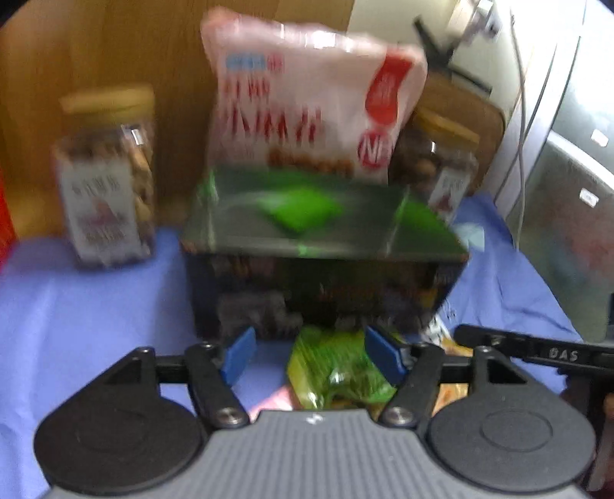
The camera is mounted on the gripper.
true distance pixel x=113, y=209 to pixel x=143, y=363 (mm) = 169
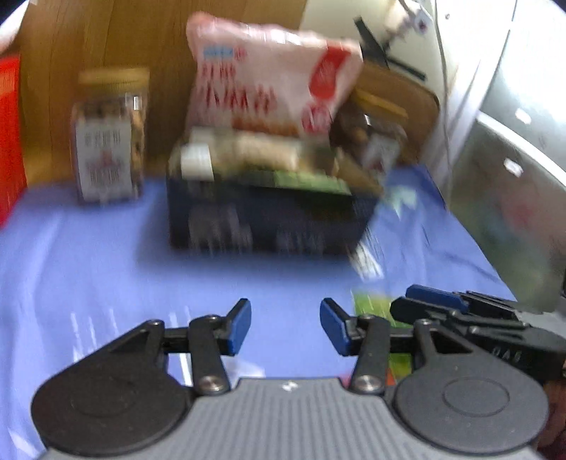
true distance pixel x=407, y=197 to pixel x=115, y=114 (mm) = 462
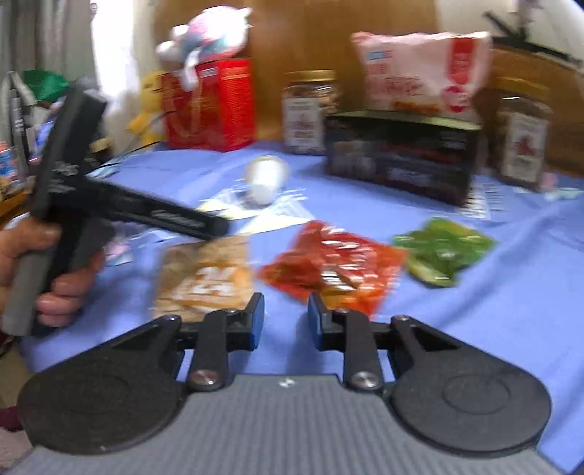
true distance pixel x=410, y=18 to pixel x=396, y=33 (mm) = 44
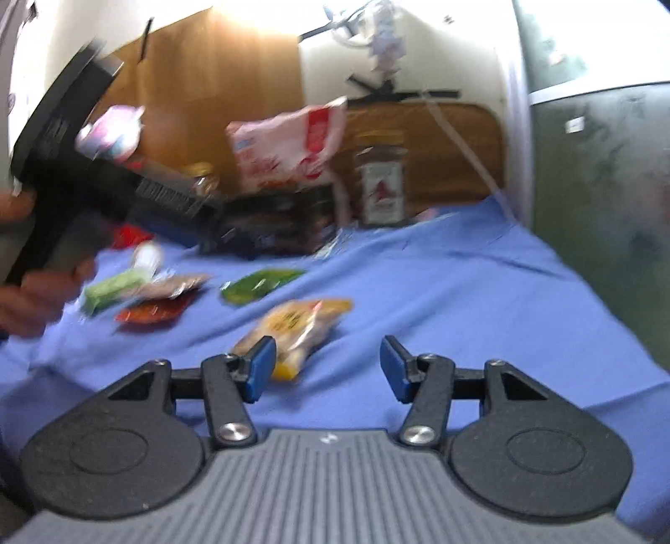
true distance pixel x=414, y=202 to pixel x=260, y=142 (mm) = 310
